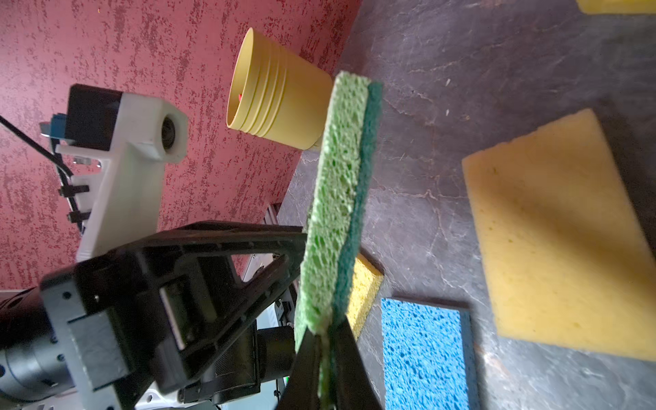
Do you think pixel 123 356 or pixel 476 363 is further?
pixel 476 363

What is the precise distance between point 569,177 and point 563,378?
110 mm

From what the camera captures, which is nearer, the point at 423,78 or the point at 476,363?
the point at 476,363

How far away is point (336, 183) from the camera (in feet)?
0.271

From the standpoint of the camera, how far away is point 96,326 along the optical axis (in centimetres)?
9.0

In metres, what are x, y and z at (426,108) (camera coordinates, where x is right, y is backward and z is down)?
(0.106, -0.237, -0.087)

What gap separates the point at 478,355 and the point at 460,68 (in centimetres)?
22.5

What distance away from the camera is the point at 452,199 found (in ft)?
0.662

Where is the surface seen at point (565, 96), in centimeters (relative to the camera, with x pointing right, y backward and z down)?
(15.9, -15.1, -6.3)

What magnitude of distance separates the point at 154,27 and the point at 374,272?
0.444 meters

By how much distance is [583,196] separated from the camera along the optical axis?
12.6cm

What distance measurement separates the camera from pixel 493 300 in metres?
0.151

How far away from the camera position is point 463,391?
159mm

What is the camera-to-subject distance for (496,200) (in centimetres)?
15.9

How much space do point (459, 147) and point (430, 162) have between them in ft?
0.091

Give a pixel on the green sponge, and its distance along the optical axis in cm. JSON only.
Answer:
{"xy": [337, 177], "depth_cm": 8.3}

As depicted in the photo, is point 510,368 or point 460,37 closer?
point 510,368

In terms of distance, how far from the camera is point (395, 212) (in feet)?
0.820
